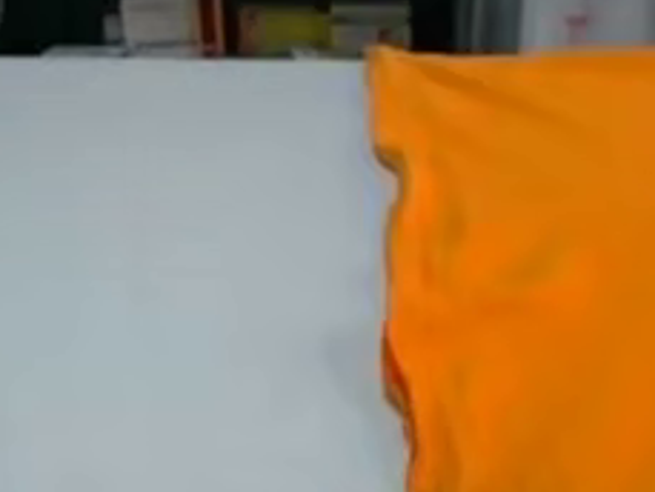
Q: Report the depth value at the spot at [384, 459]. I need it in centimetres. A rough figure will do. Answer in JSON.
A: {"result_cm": 25}
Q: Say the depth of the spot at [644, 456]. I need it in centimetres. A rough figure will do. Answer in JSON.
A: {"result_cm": 25}
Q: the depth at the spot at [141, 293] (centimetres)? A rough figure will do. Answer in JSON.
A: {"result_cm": 34}
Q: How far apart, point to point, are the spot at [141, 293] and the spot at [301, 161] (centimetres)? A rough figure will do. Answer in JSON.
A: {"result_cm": 13}
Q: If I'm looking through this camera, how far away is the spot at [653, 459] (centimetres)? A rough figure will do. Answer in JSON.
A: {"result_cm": 25}
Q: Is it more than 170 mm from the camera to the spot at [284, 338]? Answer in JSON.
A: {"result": true}
